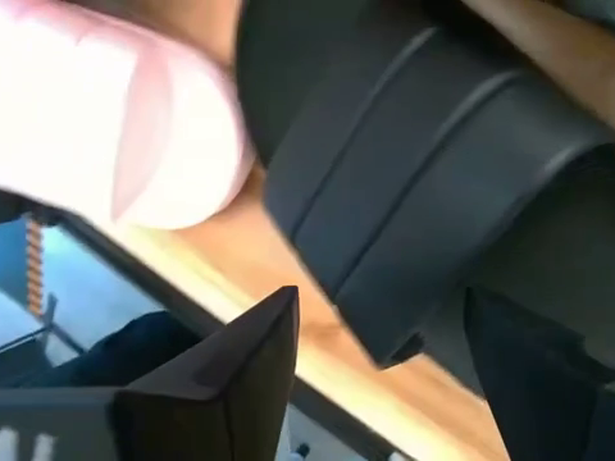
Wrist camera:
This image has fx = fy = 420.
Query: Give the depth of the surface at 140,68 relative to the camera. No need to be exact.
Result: 8 inches
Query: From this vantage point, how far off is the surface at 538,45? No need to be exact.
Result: 5 inches
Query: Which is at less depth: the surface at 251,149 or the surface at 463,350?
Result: the surface at 463,350
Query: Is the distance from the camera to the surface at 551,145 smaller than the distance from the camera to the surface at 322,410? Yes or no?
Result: yes
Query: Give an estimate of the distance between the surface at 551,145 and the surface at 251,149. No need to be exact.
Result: 6 inches
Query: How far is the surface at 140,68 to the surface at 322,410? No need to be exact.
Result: 8 inches
